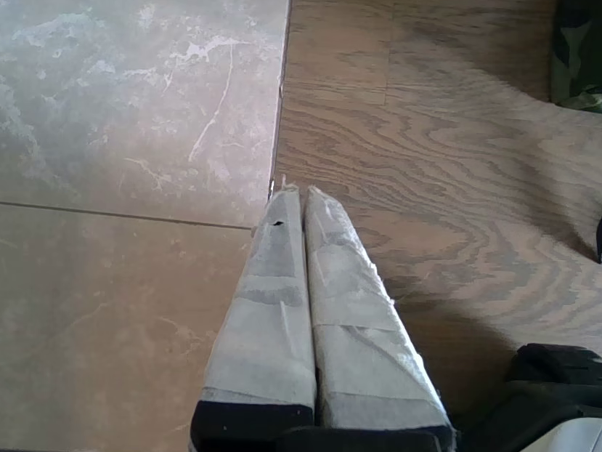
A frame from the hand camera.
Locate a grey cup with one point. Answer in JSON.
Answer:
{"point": null}
What distance is the spot at (x=123, y=178) from the camera at (inches)? Answer in JSON.
Answer:
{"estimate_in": 22.3}
If I drew a straight line from the grey tile at pixel (x=8, y=176) to the spot at (x=530, y=204), how long would it be (inches)? Answer in JSON.
Answer:
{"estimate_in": 25.9}
